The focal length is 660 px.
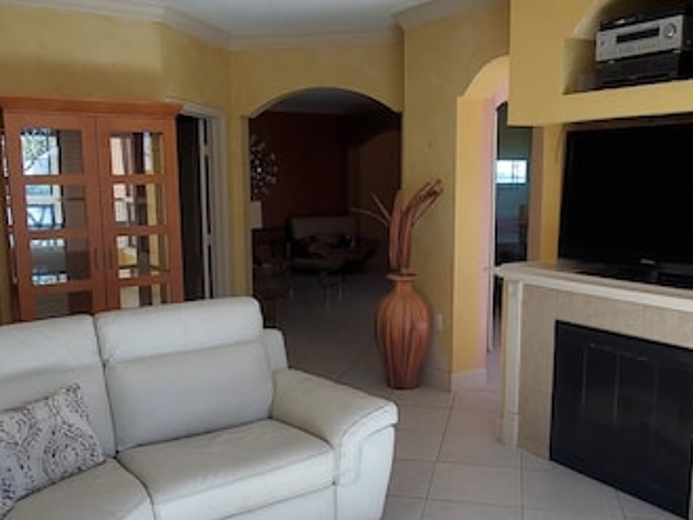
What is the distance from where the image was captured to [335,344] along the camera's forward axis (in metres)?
6.01

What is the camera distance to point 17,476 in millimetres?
2280

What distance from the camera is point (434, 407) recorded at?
4317 mm

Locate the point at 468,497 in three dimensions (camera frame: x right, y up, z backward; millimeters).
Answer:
(573, -1111, -3080)

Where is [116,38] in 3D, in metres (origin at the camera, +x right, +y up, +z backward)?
(-1.53, 1.48, -4.49)

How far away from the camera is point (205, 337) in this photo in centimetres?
303

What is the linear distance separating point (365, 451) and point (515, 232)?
6809 mm

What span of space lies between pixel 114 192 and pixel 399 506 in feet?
8.11

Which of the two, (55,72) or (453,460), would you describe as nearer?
(453,460)

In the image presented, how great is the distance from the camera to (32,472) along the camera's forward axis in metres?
2.32

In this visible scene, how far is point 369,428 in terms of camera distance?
2.68 m

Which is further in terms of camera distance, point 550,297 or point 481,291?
point 481,291

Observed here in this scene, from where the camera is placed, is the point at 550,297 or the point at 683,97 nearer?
the point at 683,97

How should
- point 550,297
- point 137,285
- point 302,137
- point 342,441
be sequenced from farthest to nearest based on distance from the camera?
1. point 302,137
2. point 137,285
3. point 550,297
4. point 342,441

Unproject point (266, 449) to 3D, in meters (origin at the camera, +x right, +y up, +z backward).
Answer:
(-0.31, -0.73, -2.57)

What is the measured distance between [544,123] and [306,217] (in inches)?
268

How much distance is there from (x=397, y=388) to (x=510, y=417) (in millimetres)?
1174

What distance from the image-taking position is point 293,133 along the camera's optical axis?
987 centimetres

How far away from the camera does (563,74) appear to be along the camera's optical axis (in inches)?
126

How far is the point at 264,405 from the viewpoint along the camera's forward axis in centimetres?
299

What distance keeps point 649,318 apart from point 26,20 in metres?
3.99

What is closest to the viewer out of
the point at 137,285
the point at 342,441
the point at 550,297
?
the point at 342,441

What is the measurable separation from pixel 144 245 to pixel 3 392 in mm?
1836
